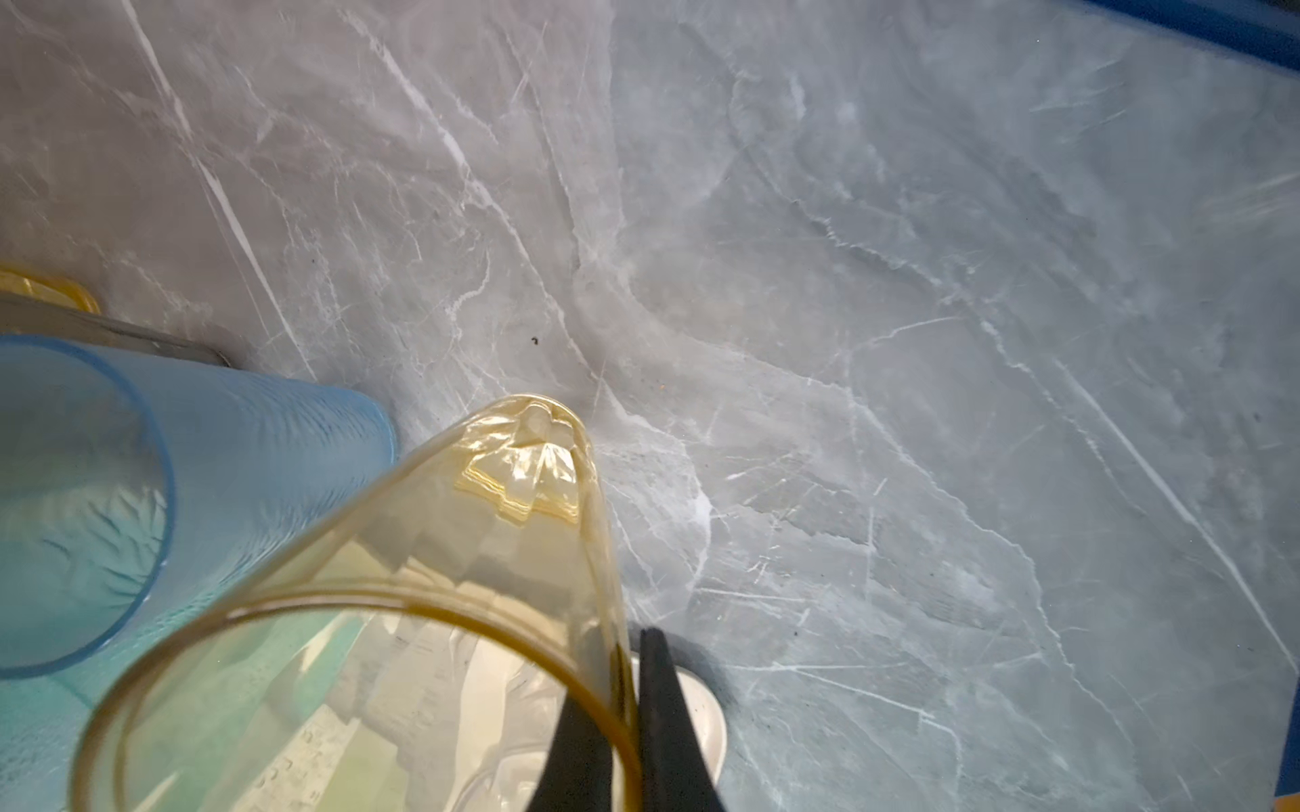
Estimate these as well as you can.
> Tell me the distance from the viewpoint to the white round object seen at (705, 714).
Roughly 25.5 cm.
